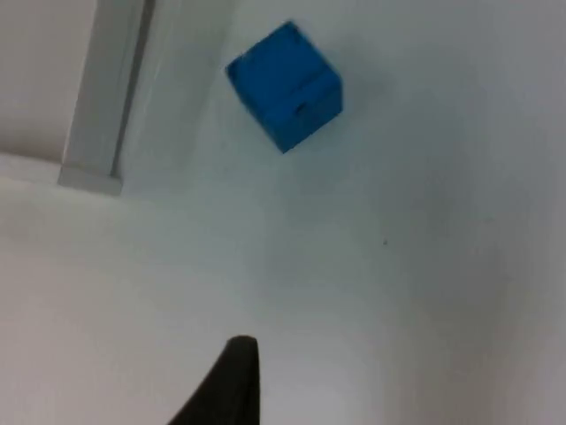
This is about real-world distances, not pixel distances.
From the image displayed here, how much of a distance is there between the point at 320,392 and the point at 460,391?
0.079m

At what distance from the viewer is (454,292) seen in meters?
0.320

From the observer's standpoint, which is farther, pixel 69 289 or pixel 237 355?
pixel 69 289

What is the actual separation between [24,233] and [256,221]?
153 millimetres

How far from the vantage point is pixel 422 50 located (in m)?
0.349

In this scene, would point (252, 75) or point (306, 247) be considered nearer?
point (252, 75)

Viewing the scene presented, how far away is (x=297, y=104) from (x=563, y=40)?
0.179m

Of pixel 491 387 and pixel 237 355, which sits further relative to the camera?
pixel 491 387

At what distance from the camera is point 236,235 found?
1.116 feet

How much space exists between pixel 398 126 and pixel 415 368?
0.149 meters

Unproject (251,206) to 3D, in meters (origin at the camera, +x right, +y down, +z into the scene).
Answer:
(-0.019, -0.014, 0.342)

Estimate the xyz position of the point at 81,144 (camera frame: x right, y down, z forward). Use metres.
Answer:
(-0.112, -0.047, 0.305)

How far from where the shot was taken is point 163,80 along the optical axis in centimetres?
36.5

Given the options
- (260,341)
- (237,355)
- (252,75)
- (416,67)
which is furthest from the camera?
(416,67)

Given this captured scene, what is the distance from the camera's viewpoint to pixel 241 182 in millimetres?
346

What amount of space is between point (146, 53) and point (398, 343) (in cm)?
25.2

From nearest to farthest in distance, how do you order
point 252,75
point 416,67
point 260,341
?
point 252,75 < point 260,341 < point 416,67

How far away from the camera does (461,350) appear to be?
31.3cm

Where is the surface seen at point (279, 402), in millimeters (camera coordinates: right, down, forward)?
(-1, 103, 319)

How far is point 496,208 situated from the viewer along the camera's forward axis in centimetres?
32.6

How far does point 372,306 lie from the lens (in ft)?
1.060

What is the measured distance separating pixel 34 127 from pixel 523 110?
0.318 metres

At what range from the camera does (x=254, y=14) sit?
36.7 cm
